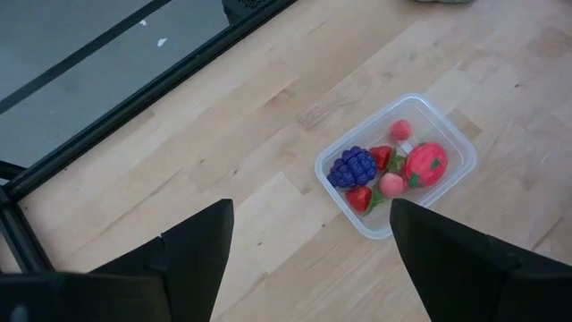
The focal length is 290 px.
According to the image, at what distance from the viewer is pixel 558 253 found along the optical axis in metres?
0.353

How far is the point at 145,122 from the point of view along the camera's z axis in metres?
0.427

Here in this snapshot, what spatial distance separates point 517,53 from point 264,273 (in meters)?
0.492

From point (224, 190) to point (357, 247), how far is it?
0.189 m

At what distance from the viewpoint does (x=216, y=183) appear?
0.397 m

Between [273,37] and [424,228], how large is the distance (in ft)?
1.441

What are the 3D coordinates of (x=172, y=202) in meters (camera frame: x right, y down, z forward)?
(-0.158, 0.053, 0.392)

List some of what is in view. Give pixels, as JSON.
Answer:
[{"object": "clear tupperware", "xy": [451, 182]}]

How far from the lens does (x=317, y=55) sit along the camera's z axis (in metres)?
0.447

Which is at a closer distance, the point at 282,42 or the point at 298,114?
the point at 298,114

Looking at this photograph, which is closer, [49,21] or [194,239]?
[194,239]

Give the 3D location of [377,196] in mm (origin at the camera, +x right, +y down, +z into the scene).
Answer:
(112, 41, 364)

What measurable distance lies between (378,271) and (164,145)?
13.26 inches

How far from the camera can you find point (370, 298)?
1.142 feet

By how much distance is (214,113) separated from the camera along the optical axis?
16.79 inches

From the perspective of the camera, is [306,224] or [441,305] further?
[306,224]

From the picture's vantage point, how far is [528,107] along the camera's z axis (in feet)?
1.348

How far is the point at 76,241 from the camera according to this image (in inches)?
15.06
